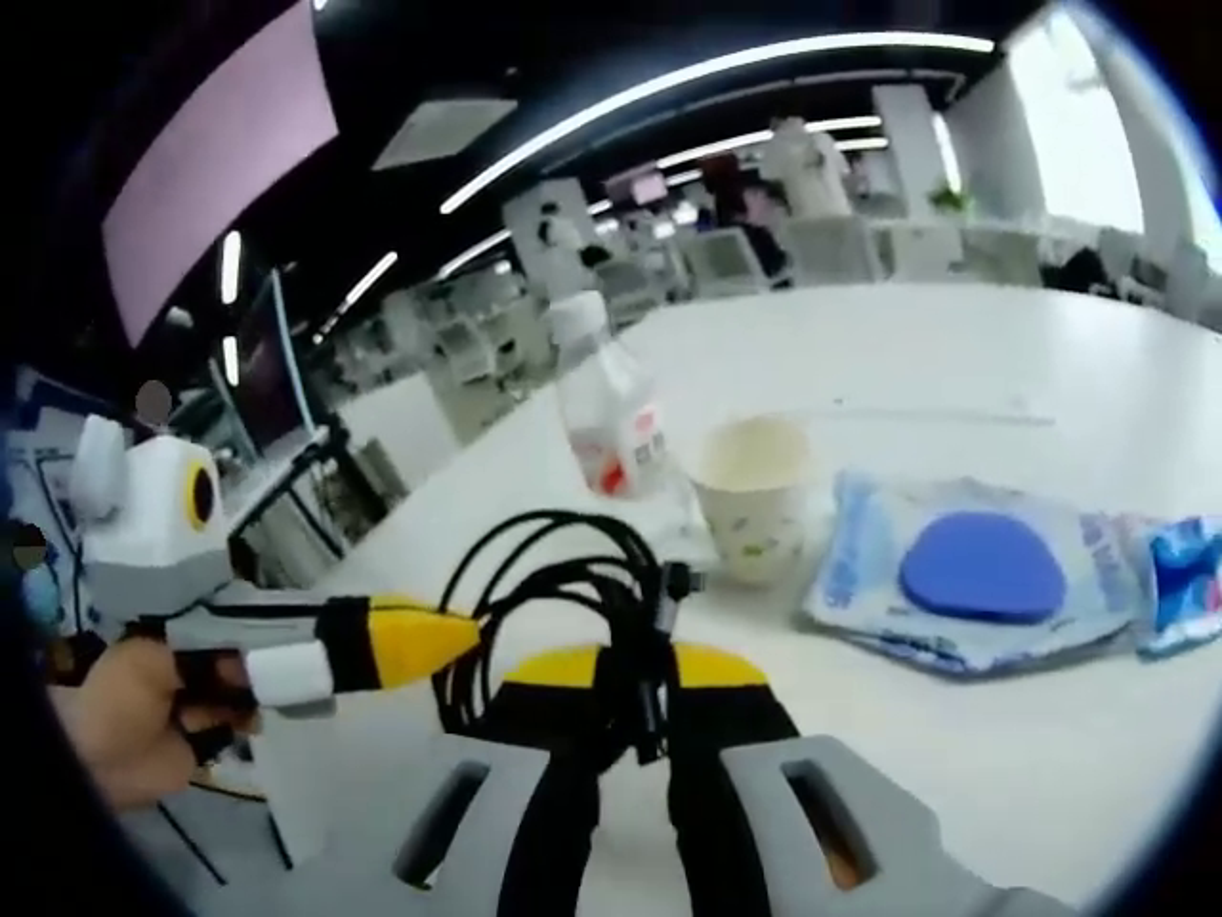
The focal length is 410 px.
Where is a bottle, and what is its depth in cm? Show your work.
Pixel: (604, 386)
Edge pixels: (584, 293), (628, 497)
Size in the image = sqrt((628 - 584)^2 + (497 - 293)^2) = 209 px
Actual size ≈ 11.5 cm
Depth = focal length * actual size / size in the image = 410 * 11.5 / 209 = 22.6 cm
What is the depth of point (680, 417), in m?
0.45
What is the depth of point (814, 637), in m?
0.18
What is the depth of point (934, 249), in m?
1.89
